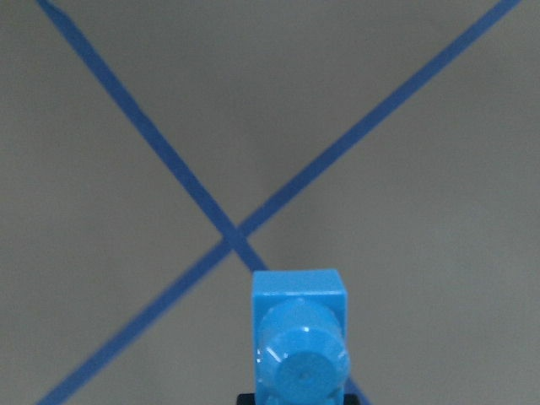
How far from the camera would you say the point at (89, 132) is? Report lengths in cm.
approx. 23.5 cm

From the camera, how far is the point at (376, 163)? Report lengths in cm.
approx. 26.0 cm

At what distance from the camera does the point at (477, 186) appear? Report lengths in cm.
approx. 26.8 cm

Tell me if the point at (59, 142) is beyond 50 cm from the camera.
no

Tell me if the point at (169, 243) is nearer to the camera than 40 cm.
yes

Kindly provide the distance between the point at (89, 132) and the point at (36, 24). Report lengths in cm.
approx. 7.2 cm

